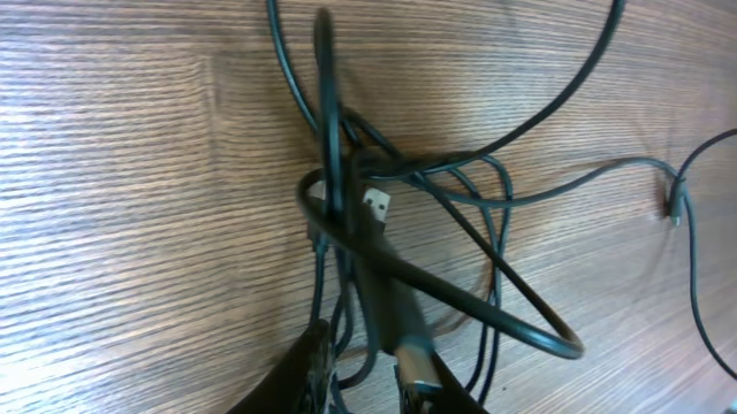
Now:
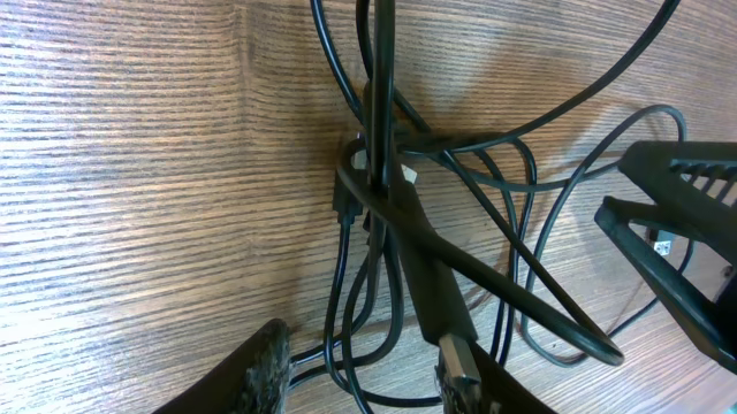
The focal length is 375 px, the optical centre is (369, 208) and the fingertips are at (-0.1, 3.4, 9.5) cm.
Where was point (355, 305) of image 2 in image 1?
[337, 329]
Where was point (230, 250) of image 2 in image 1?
[212, 285]
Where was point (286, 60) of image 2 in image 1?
[253, 101]
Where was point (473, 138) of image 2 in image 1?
[444, 158]
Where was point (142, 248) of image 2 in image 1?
[125, 291]
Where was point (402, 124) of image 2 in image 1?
[371, 151]
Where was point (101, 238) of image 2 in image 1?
[84, 285]
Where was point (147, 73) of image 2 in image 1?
[119, 125]
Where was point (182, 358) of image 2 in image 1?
[173, 394]
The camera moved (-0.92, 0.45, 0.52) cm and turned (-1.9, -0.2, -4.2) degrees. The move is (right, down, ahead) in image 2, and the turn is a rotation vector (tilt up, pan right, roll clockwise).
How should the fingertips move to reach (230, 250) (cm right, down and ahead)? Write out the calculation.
In image 1: (212, 285)
Lens distortion: small
Without the rotation = (212, 285) rotated by (1.9, 0.2, 4.2) degrees = (210, 260)
Parallax in x = 210 - 230 = -20 px
Pixels from centre = 210 - 369 = -159 px
Depth = (focal length × move right - pixels from centre × move ahead) / parallax = (375 × (-0.92) - (-159) × 0.52) / (-20) = (-345 - (-82.68)) / (-20) = -262.32 / (-20) = 13.1 cm
Right of the camera = (x - centre x) × depth / focal length = (230 - 369) × 13.1 / 375 = -4.9 cm
Down from the camera = (y - centre y) × depth / focal length = (250 - 208) × 13.1 / 375 = 1.5 cm
From the fingertips = (right, down, depth) - fingertips = (-4.9, 1.5, 13.1) - (-0.1, 3.4, 9.5) = (-4.8, -1.9, 3.6) cm
Is that point where the fingertips would close? no
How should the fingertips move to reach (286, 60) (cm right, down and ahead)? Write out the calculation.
In image 1: (253, 101)
Lens distortion: small
Without the rotation = (253, 101) rotated by (1.9, 0.2, 4.2) degrees = (262, 79)
Parallax in x = 262 - 286 = -24 px
Pixels from centre = 262 - 369 = -107 px
Depth = (focal length × move right - pixels from centre × move ahead) / parallax = (375 × (-0.92) - (-107) × 0.52) / (-24) = (-345 - (-55.64)) / (-24) = -289.36 / (-24) = 12.1 cm
Right of the camera = (x - centre x) × depth / focal length = (286 - 369) × 12.1 / 375 = -2.7 cm
Down from the camera = (y - centre y) × depth / focal length = (60 - 208) × 12.1 / 375 = -4.8 cm
From the fingertips = (right, down, depth) - fingertips = (-2.7, -4.8, 12.1) - (-0.1, 3.4, 9.5) = (-2.6, -8.2, 2.6) cm
Is that point where the fingertips would close? no
